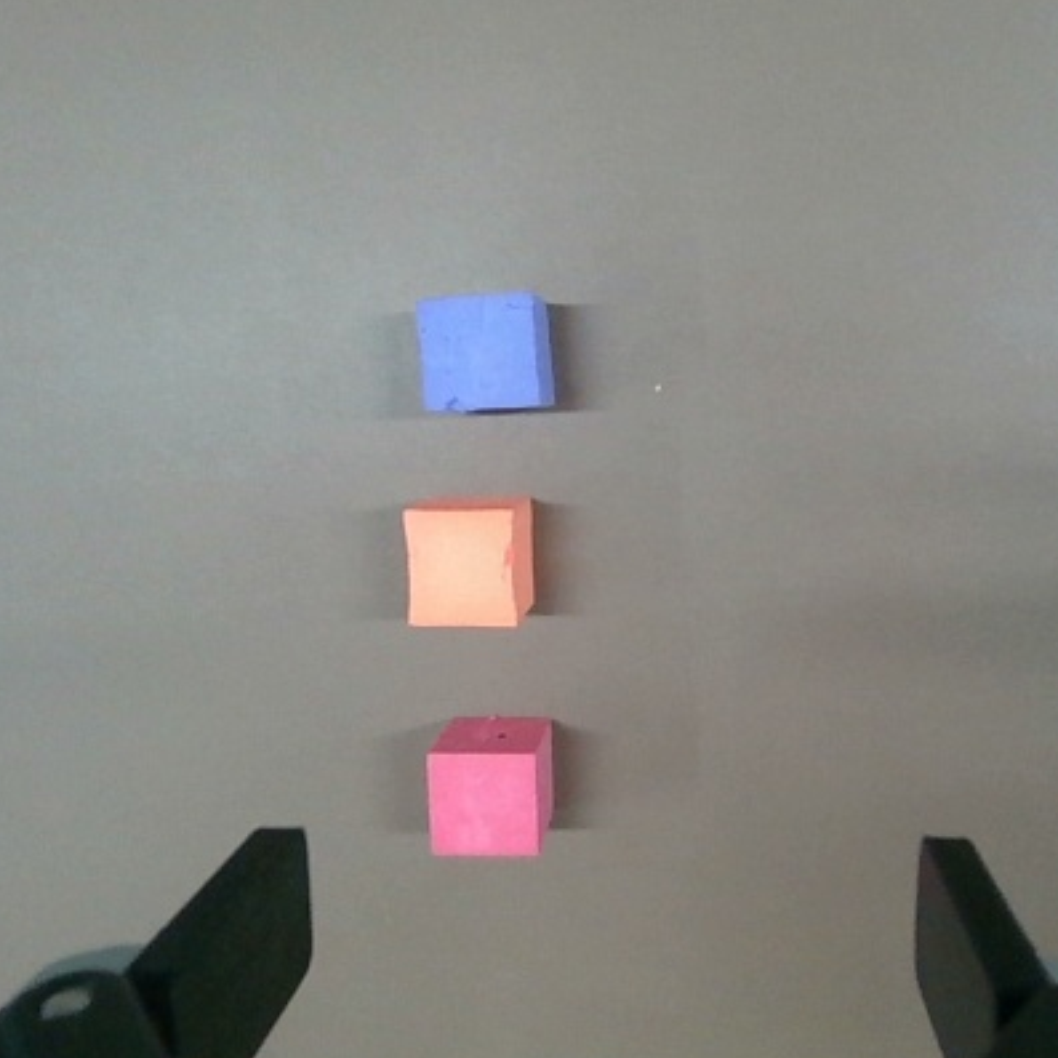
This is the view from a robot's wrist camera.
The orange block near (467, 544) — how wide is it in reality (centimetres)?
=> 6.6 centimetres
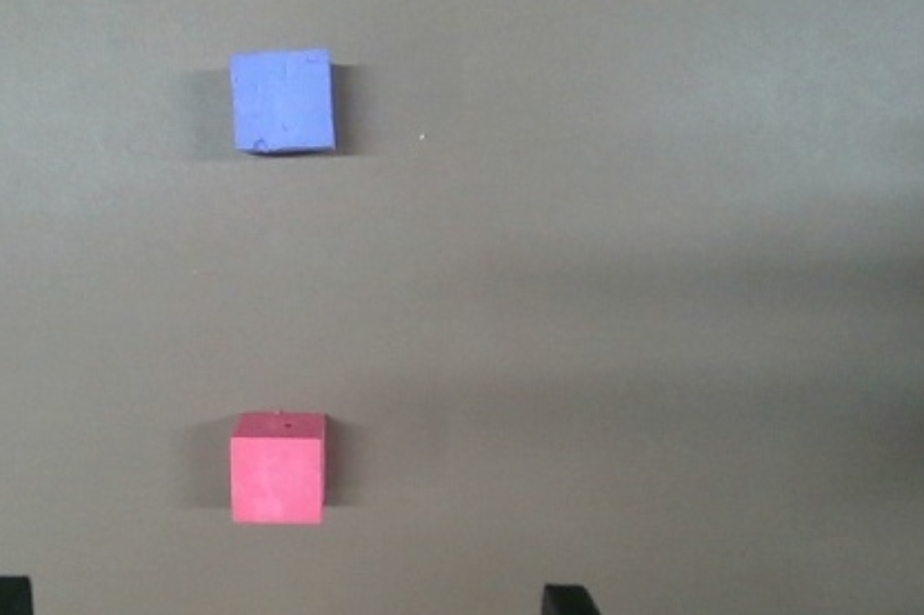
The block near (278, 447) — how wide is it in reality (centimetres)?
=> 6.0 centimetres
